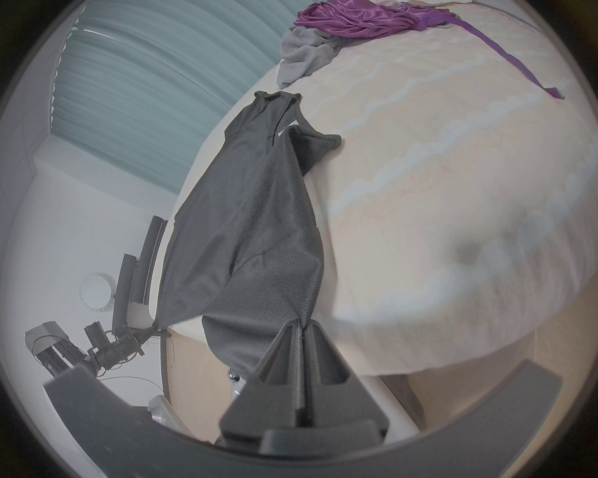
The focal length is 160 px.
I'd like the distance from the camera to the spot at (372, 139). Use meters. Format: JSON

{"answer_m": 0.110}

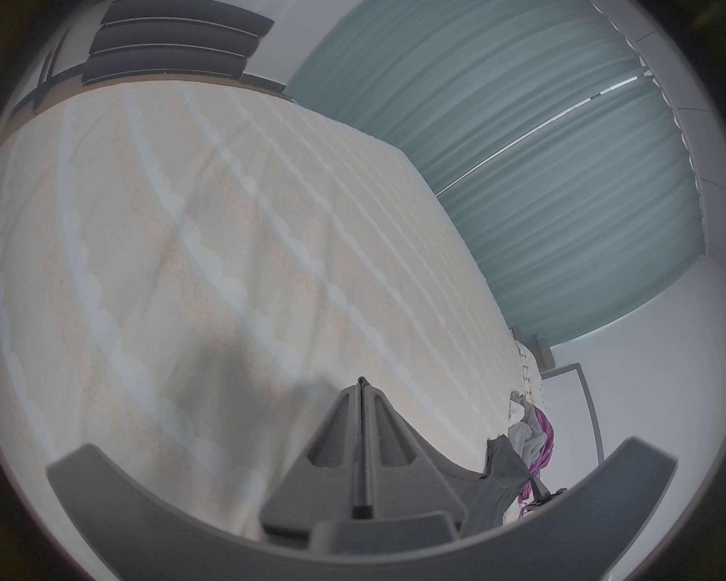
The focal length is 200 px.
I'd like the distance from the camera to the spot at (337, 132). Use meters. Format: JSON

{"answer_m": 0.391}

